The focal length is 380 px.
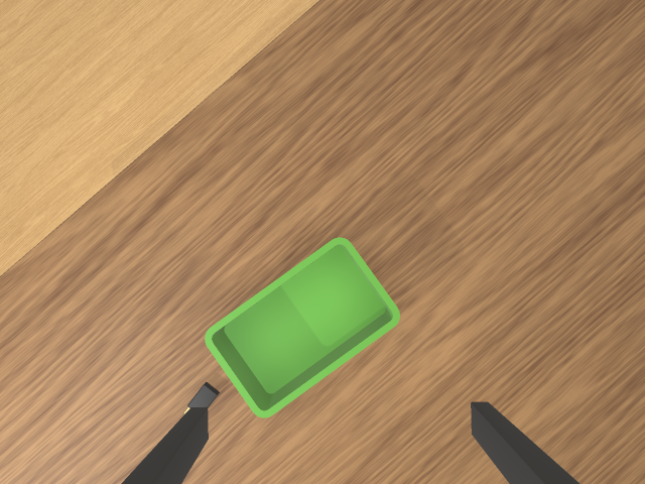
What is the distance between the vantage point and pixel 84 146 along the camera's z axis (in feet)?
4.088

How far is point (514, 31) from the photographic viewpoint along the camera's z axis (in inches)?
16.10

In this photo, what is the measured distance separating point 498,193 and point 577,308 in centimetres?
14.7

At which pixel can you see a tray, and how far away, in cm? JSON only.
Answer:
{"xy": [301, 327], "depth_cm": 39.7}

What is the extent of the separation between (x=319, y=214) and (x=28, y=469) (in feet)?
1.339

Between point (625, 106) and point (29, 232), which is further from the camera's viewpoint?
point (29, 232)

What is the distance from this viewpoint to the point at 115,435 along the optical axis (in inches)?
15.65

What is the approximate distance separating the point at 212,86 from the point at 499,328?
118.2cm

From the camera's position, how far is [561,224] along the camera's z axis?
0.401 metres

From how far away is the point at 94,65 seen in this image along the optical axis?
125.5 centimetres

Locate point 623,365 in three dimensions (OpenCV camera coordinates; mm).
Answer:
(316, 130, 396)

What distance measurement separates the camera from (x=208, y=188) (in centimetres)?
40.6

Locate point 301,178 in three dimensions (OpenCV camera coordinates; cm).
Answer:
(-2.2, -6.8, 40.5)

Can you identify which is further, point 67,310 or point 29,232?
point 29,232

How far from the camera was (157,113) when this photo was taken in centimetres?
124.8

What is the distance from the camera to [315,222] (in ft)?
1.324

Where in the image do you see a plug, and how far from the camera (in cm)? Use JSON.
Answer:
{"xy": [204, 396], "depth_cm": 38.9}

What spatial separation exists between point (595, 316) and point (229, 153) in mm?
425
